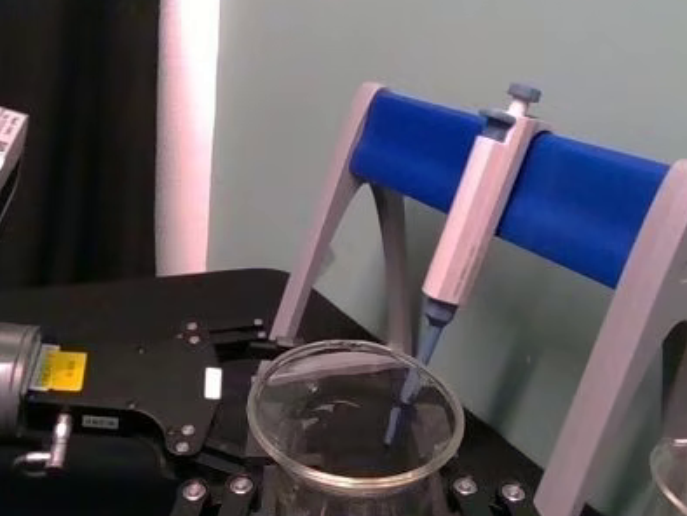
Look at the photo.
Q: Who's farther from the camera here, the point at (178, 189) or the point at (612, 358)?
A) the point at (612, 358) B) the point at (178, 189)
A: B
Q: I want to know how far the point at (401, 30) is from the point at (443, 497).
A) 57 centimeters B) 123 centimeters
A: A
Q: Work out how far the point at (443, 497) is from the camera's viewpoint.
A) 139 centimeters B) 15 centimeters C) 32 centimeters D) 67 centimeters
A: B
